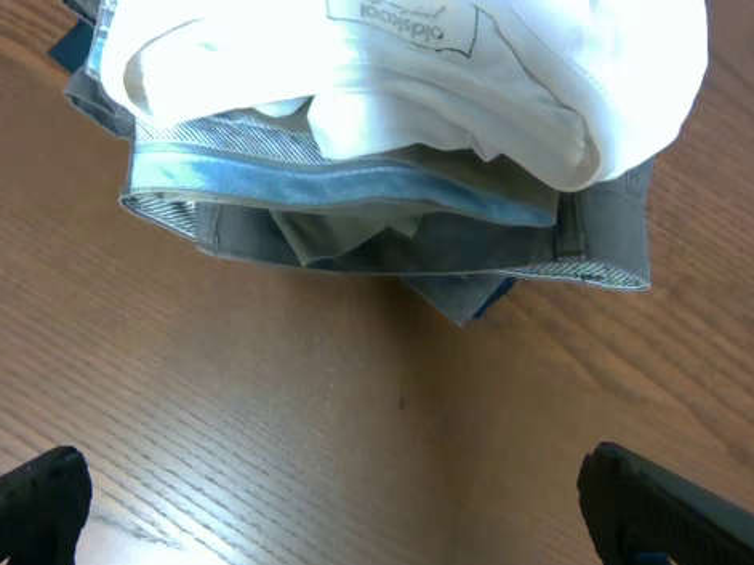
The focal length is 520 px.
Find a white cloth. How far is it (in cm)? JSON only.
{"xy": [490, 90], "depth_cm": 18.5}
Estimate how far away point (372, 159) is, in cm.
20.3
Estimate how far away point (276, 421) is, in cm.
28.0
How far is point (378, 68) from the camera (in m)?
0.184
